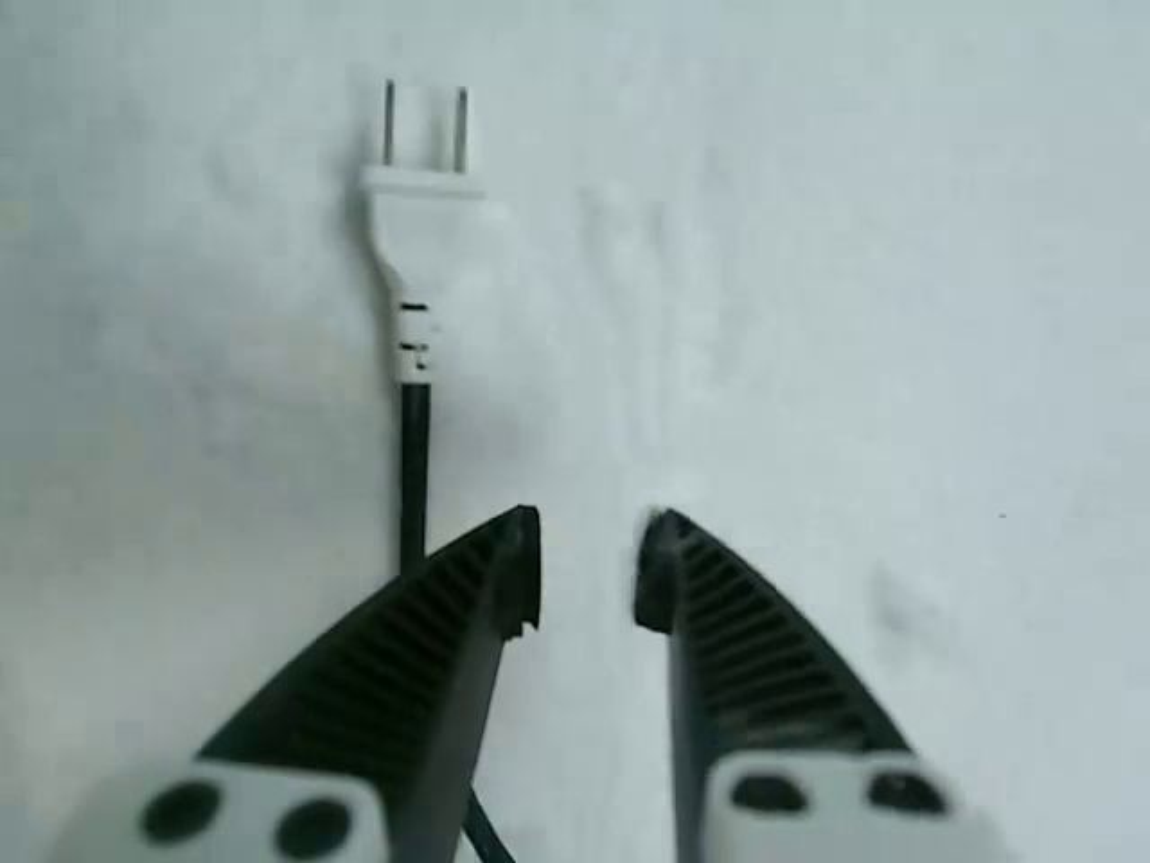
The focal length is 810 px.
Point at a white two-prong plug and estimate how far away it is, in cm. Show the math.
Position in the image: (421, 187)
Edge pixels: (372, 236), (473, 223)
Span in the image = √((473 − 372)² + (236 − 223)²) = 102 px
Physical span ≈ 1.9 cm
Distance = focal length × physical span / span in the image = 810 × 1.9 / 102 = 15.1 cm
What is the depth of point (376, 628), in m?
0.102
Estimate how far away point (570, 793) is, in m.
0.164
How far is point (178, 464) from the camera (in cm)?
15.2
